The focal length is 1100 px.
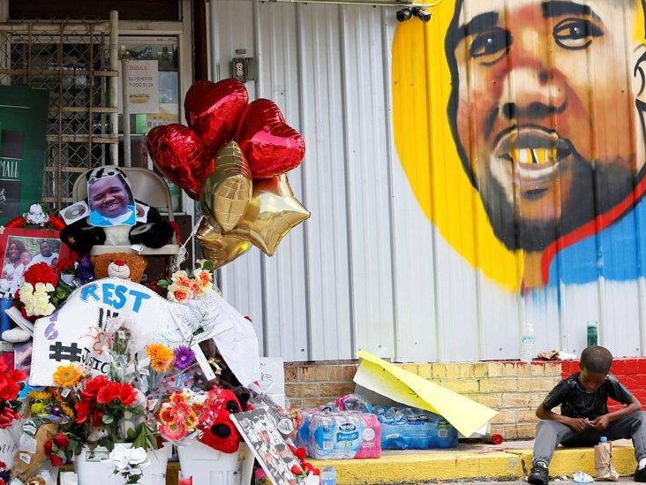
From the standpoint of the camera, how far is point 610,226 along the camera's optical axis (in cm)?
845

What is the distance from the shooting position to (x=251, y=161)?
21.1 feet

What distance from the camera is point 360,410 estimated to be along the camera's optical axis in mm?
7453

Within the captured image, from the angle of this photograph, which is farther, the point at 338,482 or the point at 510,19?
the point at 510,19

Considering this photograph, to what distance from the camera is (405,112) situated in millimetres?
8211

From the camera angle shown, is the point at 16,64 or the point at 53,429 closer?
the point at 53,429

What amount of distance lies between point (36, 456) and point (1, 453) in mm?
429

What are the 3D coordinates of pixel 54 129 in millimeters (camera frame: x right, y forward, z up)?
(-1955, 7965, 822)

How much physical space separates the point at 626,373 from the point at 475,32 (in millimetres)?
2771

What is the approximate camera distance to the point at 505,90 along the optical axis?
8.36m

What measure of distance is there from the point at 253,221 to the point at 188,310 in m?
0.66

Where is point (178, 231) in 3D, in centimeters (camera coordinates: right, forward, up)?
(-93, 708, 7)

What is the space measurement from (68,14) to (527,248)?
3.86 m

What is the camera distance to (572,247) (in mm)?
8401

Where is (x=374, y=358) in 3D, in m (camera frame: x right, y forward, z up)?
(0.36, 7.71, -0.81)

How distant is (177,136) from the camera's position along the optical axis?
649cm

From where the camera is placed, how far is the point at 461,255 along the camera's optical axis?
27.1 feet

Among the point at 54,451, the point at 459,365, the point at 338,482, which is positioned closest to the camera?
the point at 54,451

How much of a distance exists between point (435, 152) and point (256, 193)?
214cm

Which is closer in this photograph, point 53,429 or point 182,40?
point 53,429

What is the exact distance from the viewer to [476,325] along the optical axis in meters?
8.22

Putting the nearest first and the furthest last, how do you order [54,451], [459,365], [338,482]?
[54,451]
[338,482]
[459,365]

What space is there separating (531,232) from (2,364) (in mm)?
4344
